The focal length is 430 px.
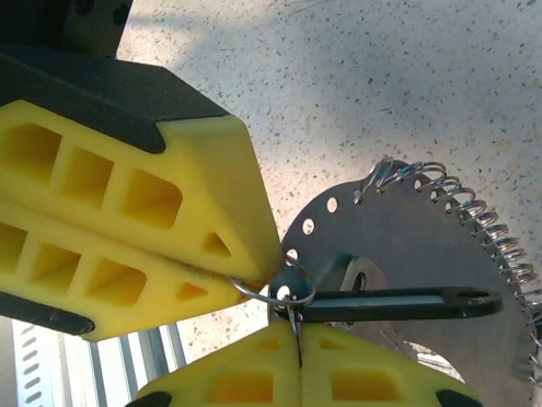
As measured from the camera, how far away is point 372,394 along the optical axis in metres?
0.07

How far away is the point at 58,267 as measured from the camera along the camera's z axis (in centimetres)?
9.2

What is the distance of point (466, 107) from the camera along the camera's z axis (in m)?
0.25

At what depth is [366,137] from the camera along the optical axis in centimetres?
27.2

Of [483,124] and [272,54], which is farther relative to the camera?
[272,54]

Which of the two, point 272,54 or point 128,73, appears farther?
point 272,54

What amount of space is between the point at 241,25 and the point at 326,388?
13.28 inches

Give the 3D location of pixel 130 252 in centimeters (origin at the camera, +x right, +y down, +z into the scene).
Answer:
(-2.7, 0.9, 8.6)

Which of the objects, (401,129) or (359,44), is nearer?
(401,129)

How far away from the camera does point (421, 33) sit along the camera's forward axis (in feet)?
0.89

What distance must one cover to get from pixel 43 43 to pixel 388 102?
21.3 cm

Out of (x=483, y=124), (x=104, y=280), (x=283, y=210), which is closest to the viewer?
(x=104, y=280)

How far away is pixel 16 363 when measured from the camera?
1.214 ft

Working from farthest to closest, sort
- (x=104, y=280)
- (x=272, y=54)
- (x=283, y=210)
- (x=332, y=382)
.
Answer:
(x=272, y=54)
(x=283, y=210)
(x=104, y=280)
(x=332, y=382)

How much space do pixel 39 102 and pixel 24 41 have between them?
3.8 centimetres

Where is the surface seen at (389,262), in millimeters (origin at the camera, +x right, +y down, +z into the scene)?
(39, 19, 140)

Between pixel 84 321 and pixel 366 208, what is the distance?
0.285ft

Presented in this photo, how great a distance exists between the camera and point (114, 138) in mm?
77

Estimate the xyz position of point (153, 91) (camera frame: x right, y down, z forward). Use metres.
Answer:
(-0.025, -0.024, 0.091)

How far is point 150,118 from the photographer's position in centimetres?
7.6

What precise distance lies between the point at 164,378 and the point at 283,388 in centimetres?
1.9

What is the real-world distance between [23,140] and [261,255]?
1.96 inches

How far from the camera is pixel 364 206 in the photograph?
13.8 cm
